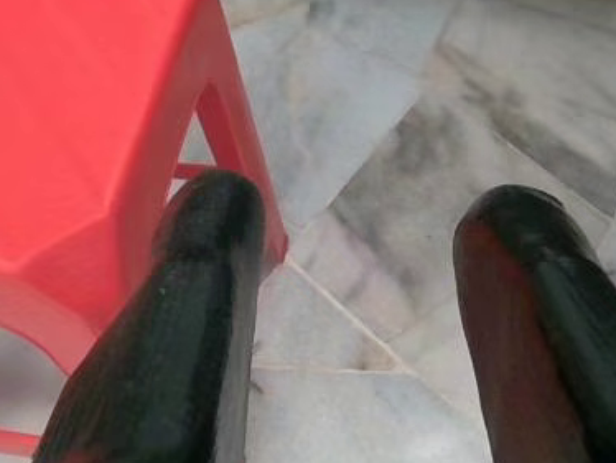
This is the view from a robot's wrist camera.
nearer of the spot at pixel column 401, row 392 and the spot at pixel column 73, row 63 = the spot at pixel column 73, row 63
lens-to-spot at pixel column 307, row 210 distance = 0.86 m
closer to viewer the spot at pixel column 32, row 124 vs the spot at pixel column 583, row 22 = the spot at pixel column 32, row 124
Euclidean the spot at pixel column 142, row 167–the spot at pixel column 401, row 392 = 0.47 m
sensor-to-spot at pixel column 142, row 167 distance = 0.37 m
